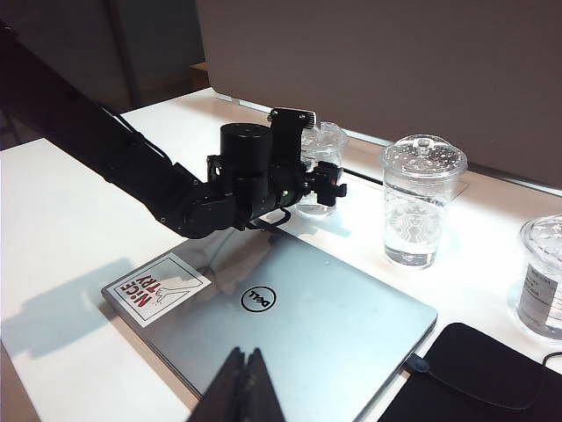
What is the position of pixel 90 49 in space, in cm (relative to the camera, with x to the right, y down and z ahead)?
(-122.3, -100.2, 251.6)

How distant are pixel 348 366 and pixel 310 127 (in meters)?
0.290

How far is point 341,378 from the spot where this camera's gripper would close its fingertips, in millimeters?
299

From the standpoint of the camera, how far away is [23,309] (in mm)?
491

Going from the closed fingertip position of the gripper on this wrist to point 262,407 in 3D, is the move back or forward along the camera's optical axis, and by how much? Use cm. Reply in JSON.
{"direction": "back", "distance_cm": 1.7}

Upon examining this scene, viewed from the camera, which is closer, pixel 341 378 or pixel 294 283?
pixel 341 378

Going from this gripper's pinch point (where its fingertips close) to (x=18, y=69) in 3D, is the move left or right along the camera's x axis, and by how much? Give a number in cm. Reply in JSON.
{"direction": "left", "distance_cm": 19.1}

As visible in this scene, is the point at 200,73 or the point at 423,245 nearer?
the point at 423,245

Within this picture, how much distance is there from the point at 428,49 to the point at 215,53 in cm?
61.3

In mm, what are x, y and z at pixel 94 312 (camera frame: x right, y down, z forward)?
(-229, 123, 479)

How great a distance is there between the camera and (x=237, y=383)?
89 millimetres

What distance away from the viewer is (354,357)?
0.383 metres

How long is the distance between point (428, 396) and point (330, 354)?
0.093 metres

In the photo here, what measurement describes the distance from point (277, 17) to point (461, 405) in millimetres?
793

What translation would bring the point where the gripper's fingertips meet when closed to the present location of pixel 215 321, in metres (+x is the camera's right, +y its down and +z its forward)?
(-0.067, 0.083, 0.335)

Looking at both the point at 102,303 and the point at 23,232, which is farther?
the point at 23,232

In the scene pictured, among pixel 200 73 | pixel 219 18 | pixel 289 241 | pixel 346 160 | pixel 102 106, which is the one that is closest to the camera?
pixel 102 106

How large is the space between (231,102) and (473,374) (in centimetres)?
95.3

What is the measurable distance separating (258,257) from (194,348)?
0.150 m

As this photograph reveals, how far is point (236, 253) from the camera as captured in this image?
526 mm

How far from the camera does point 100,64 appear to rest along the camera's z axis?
2.585 metres

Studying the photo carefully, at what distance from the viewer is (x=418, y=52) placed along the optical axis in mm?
677

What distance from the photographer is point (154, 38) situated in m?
2.774

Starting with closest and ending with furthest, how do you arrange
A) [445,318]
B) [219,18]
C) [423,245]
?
[445,318], [423,245], [219,18]

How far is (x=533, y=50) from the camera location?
1.826 feet

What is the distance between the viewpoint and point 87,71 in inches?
100.14

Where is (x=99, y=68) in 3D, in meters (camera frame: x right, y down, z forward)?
(-1.201, -0.911, 2.587)
